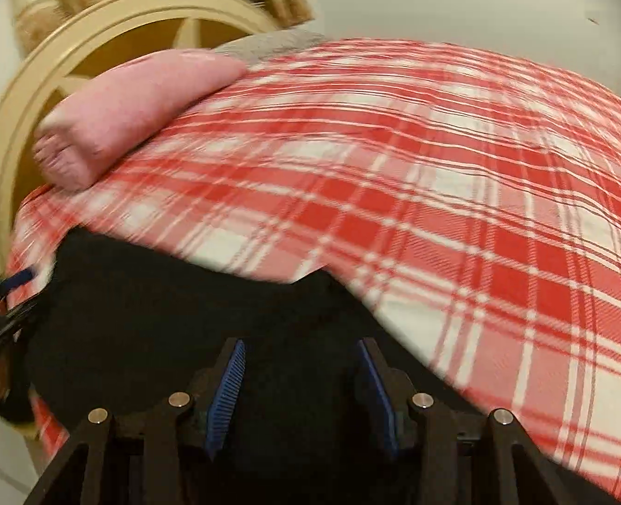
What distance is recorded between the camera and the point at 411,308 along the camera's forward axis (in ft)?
0.572

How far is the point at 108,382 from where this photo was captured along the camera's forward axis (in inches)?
5.55

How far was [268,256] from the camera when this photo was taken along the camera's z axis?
224 millimetres

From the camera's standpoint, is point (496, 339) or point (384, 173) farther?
point (384, 173)

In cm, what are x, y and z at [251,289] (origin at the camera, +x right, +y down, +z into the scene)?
(-3.9, 2.4, 18.4)

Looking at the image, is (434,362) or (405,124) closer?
(434,362)

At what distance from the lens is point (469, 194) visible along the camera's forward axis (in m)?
0.234

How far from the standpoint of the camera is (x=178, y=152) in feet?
1.420

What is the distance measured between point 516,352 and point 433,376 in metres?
0.059

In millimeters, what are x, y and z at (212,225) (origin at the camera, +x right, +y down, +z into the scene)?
(-95, -27, 266)

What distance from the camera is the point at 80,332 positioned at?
0.173 meters

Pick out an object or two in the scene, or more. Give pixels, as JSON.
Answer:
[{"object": "headboard", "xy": [76, 72]}]

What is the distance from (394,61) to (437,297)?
2.298 ft

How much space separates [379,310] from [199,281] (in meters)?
0.127

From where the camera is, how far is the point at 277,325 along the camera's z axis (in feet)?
0.528

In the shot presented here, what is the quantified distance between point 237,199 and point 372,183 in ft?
0.452

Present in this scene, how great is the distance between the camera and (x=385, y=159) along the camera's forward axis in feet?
0.951

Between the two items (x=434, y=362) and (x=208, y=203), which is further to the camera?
(x=208, y=203)
